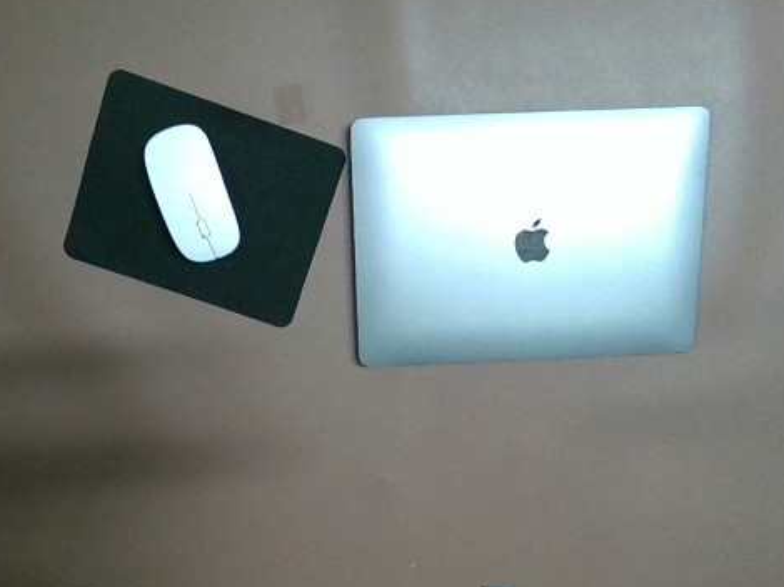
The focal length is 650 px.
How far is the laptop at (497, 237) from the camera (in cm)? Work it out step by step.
Real span ≈ 30.1 cm
Edges: (354, 242), (700, 230)
Span in the image = √((700 - 354)² + (242 - 230)²) = 346 px
Distance = focal length × real span / span in the image = 650 × 30.1 / 346 = 56.5 cm
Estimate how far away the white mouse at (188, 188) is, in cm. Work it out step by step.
Real span ≈ 10.9 cm
Edges: (168, 129), (213, 258)
Span in the image = √((213 - 168)² + (258 - 129)²) = 137 px
Distance = focal length × real span / span in the image = 650 × 10.9 / 137 = 51.7 cm
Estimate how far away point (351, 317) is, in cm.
57.2
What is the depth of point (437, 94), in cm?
53.4
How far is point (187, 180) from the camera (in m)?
0.525
